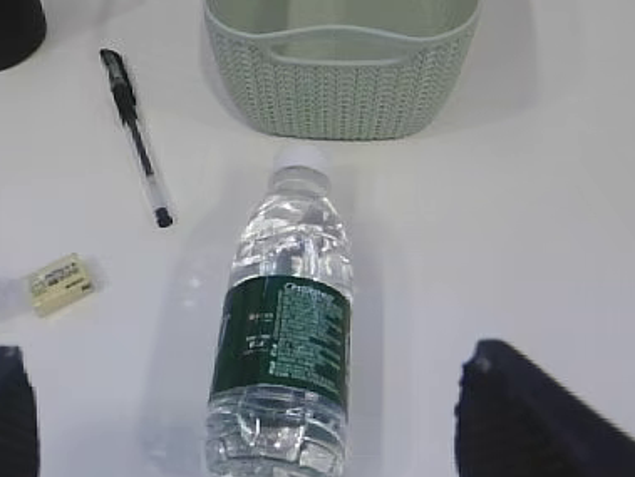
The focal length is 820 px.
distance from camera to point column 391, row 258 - 45 cm
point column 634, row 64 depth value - 53 cm
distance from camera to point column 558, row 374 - 41 cm
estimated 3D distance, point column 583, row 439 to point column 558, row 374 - 33 cm
